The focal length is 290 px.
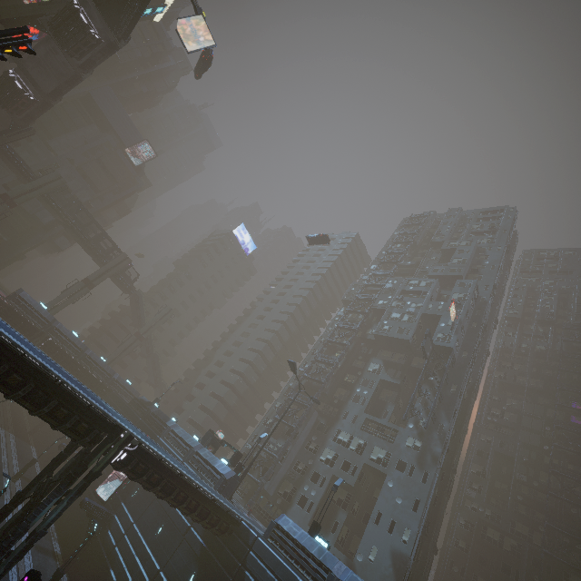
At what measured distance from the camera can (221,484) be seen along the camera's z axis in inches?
1045

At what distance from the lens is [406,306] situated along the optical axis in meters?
49.9

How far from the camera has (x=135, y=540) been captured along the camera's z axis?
995 inches

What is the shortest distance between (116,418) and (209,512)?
10.6 m

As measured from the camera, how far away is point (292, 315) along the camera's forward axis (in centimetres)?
6944

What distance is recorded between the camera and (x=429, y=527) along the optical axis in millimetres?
33281

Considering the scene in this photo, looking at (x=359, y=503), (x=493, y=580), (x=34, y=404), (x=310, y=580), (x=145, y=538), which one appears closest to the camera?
(x=34, y=404)

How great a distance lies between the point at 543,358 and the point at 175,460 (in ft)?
242

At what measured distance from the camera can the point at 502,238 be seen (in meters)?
57.7

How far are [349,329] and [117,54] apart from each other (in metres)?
88.8

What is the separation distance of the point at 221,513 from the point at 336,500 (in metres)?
20.0

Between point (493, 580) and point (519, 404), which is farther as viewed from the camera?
point (519, 404)

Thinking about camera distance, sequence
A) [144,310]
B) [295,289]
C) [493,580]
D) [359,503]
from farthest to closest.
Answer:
1. [295,289]
2. [144,310]
3. [493,580]
4. [359,503]

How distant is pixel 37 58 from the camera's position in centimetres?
3650

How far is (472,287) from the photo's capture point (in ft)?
154

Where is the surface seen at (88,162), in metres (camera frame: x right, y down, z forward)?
(-44.46, -28.27, 63.94)

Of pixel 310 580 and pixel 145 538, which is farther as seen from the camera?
pixel 145 538

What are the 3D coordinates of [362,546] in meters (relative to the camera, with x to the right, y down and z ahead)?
(7.41, 26.23, 29.81)

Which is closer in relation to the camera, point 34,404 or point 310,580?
point 34,404

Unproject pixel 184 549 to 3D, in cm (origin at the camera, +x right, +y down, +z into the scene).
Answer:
(-843, 2066, 2316)

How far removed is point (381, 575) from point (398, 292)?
127ft

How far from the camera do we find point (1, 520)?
1515 centimetres

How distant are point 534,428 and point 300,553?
5425 centimetres
